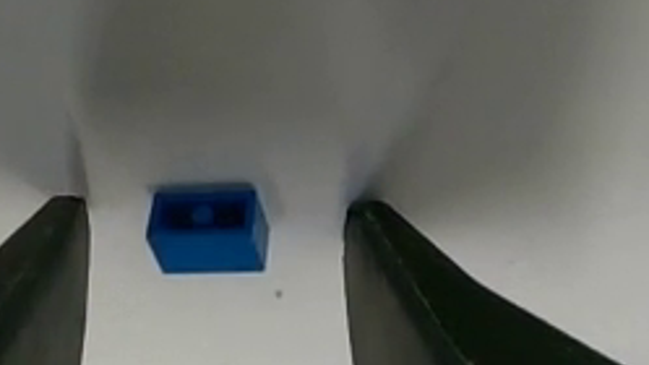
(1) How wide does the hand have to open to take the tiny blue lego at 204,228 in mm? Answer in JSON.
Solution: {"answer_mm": 17}
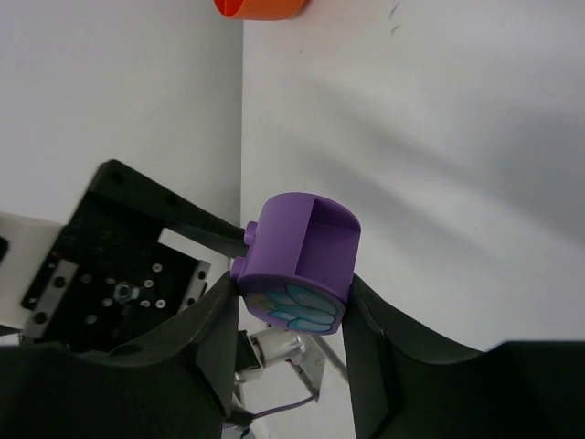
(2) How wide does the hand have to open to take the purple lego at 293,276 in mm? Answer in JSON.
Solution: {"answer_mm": 37}
